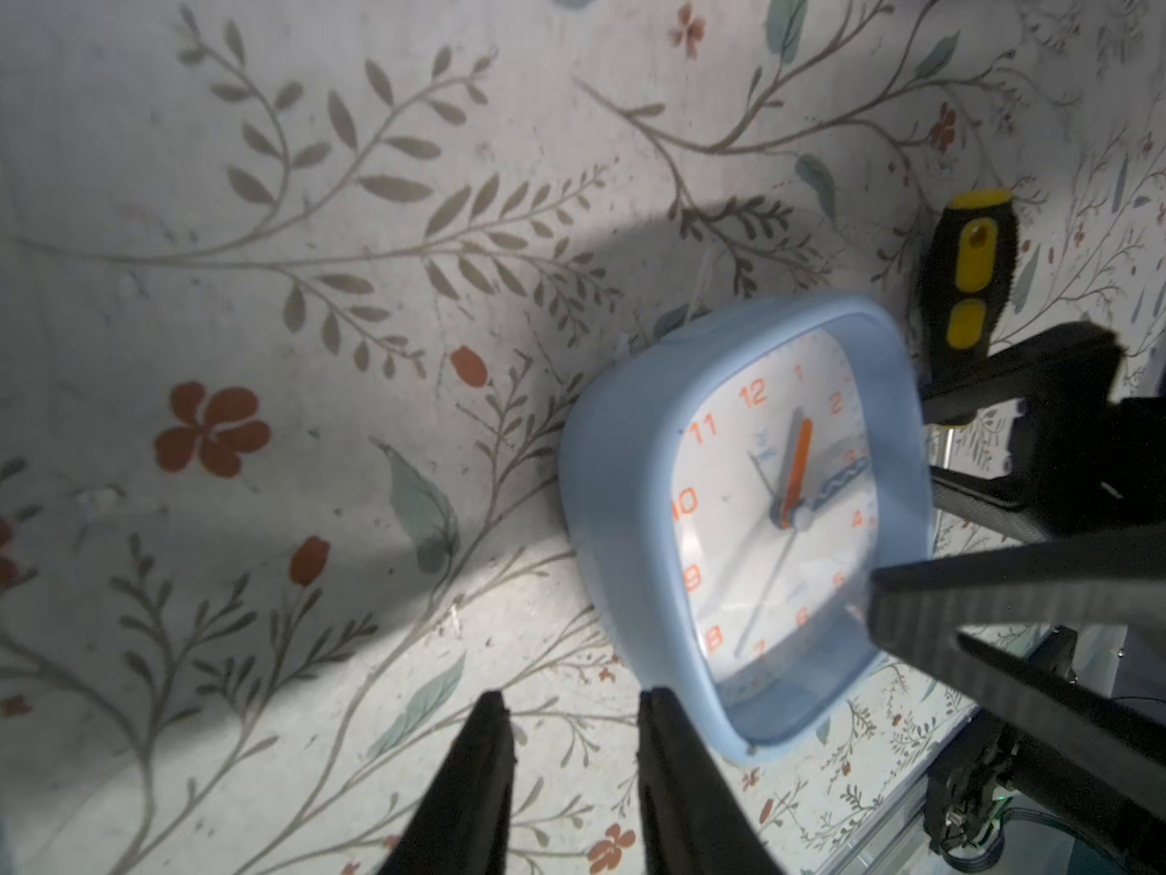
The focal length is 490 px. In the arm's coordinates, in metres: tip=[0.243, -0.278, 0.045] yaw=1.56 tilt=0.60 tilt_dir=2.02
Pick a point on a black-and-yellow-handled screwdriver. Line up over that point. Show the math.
Black-and-yellow-handled screwdriver: at (968, 289)
Going straight down, the gripper lands at: (501, 629)
Gap right in the image ≈ 0.168 m
Gap up in the image ≈ 0.080 m
Image right, in the arm's axes = (cos(yaw), sin(yaw)) = (cos(1.56), sin(1.56)) = (0.011, 1.000)
Image up, in the arm's axes = (-sin(yaw), cos(yaw)) = (-1.000, 0.011)
Move = gap right × image right + gap up × image up = 0.168 × (0.011, 1.000) + 0.080 × (-1.000, 0.011) = (-0.078, 0.169) m
New position = tip + move = (0.243, -0.278) + (-0.078, 0.169) = (0.165, -0.109) m
Length of the move = √((-0.078)² + 0.169²) = 0.186 m
Lined up before moving (within 0.02 m)? 0.186 ≥ 0.02, so no
